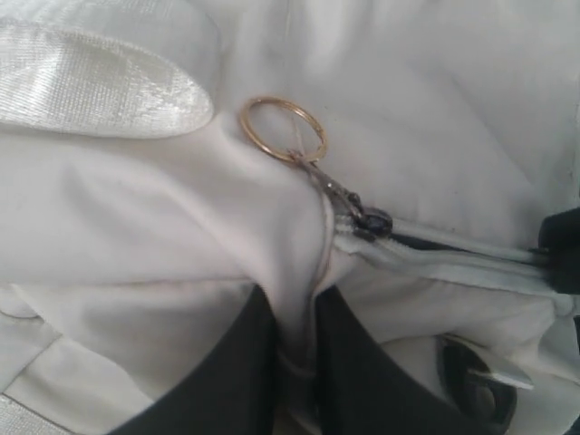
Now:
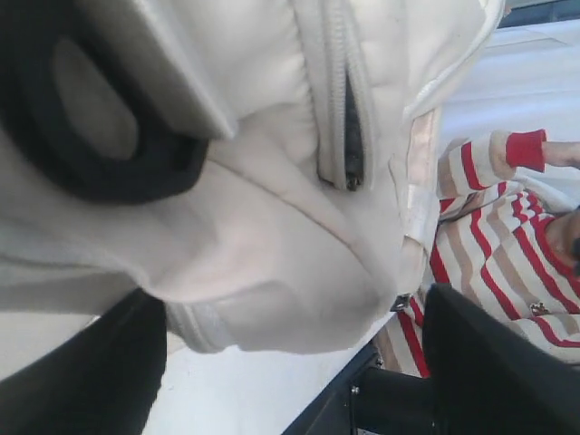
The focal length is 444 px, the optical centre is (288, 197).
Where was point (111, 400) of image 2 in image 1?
on the gripper
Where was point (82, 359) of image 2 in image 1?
on the gripper
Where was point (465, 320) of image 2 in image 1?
on the gripper
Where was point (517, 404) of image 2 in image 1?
on the gripper
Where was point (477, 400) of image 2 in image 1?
on the gripper
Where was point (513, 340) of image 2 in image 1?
on the gripper
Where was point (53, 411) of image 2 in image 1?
on the gripper
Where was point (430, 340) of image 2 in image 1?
on the gripper
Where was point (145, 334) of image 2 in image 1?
on the gripper
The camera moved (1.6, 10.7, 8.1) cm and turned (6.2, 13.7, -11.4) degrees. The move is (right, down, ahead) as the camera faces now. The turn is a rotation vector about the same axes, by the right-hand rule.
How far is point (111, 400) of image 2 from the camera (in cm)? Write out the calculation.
Same point in image 1: it moves with the camera, so can't triangulate
Estimated depth ≈ 8.7 cm
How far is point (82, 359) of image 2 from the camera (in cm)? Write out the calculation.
Same point in image 1: it moves with the camera, so can't triangulate
Estimated depth ≈ 8.1 cm
